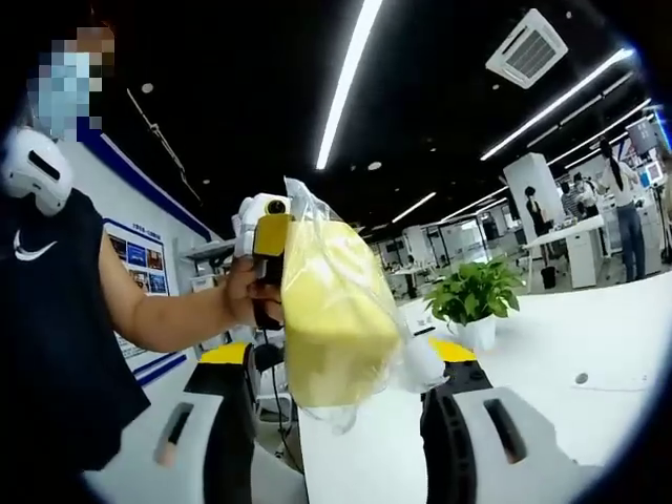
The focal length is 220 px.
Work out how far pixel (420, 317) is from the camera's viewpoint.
around 50.6 in
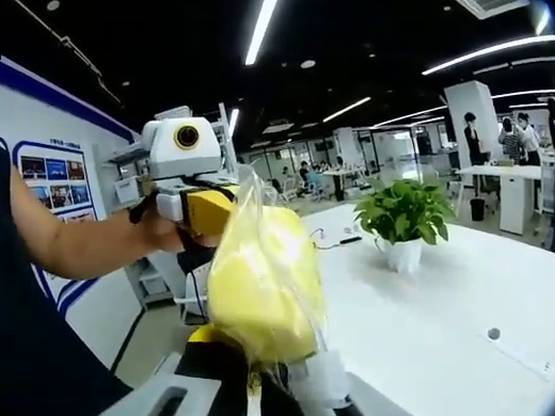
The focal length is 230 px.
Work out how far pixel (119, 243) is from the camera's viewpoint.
around 10.1 in
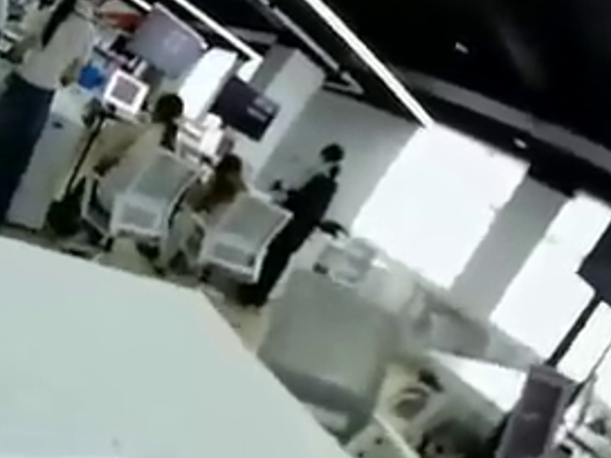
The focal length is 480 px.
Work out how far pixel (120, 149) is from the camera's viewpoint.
around 100.5 in
